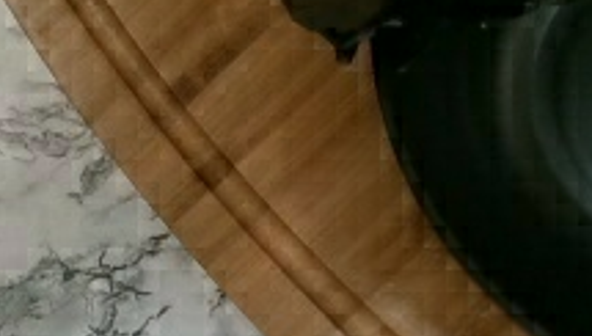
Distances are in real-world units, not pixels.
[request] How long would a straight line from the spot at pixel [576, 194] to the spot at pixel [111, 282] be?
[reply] 13.2 cm
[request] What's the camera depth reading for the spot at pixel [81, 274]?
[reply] 24.5 cm
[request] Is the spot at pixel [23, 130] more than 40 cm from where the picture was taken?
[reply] No
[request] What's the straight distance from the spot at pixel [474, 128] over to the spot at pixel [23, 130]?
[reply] 13.2 cm
